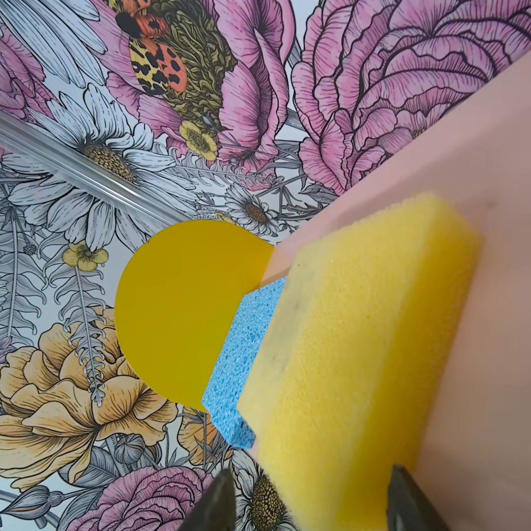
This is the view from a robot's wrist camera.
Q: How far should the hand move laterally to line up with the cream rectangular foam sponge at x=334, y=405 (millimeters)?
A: right: 10 millimetres
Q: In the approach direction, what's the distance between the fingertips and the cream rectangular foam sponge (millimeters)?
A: 25 millimetres
